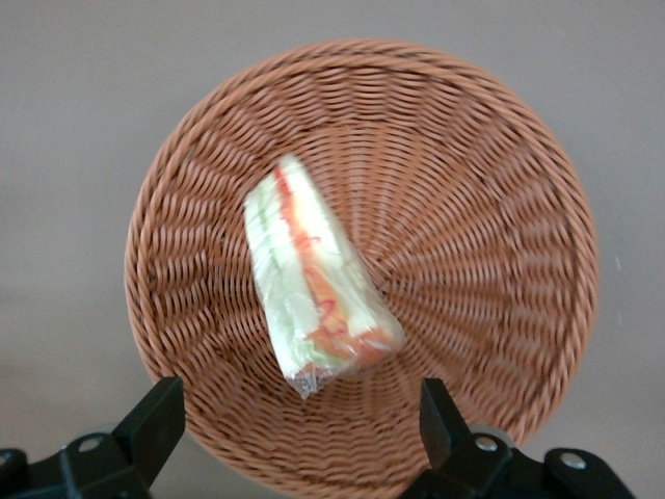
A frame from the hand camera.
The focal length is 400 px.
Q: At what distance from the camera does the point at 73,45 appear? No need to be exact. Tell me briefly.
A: 29 cm from the camera.
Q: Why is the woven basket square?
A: It isn't square; the woven basket is round.
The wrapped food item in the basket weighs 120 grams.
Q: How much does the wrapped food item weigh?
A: 120 grams
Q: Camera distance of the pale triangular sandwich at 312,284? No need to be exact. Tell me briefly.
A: The pale triangular sandwich at 312,284 sits about 19 cm away.
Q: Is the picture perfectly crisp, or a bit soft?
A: A bit soft and slightly blurry.
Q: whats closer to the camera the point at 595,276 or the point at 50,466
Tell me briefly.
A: The point at 50,466, it seems.
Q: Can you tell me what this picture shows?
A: A plastic-wrapped food item, pale with orange-red and green streaks and resembling a sandwich, lies in a round woven basket on a grey surface, with black gripper fingers at the bottom edge.
